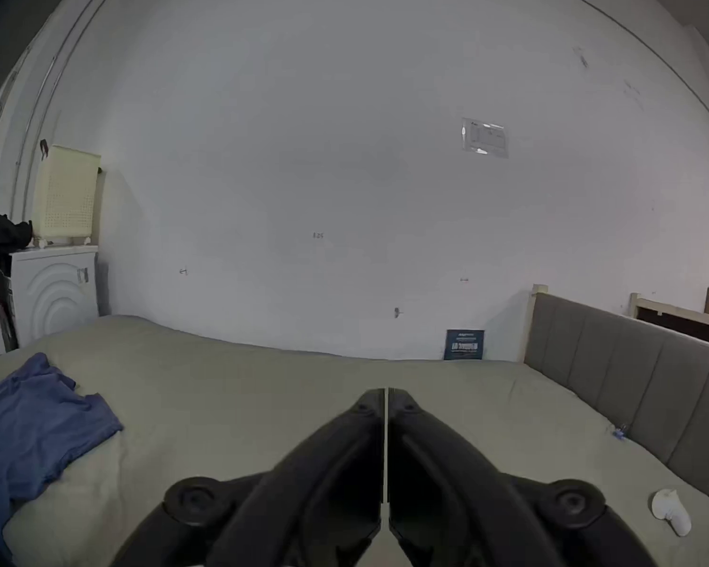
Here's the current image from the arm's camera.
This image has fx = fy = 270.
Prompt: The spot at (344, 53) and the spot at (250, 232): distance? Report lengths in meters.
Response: 0.926

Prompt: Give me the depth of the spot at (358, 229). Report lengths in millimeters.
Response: 1050

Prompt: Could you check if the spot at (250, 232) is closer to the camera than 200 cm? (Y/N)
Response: Y

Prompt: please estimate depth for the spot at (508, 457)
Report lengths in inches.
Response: 17.4

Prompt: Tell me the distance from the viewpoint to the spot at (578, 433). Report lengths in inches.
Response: 17.2

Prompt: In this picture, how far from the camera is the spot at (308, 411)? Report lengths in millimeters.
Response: 647

